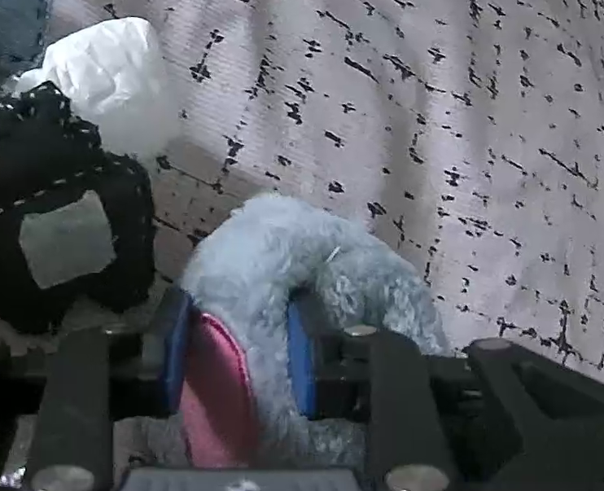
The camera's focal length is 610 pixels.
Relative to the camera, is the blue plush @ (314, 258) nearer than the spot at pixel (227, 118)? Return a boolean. true
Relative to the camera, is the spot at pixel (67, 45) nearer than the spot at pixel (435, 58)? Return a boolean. true
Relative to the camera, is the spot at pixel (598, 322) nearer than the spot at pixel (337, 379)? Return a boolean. false
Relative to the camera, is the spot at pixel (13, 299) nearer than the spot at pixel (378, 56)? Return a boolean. true
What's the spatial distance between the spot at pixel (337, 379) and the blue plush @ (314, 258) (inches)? 2.0 inches
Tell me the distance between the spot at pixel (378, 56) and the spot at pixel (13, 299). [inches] 7.6 inches
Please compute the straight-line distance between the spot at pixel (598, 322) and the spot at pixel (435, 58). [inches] 6.5 inches
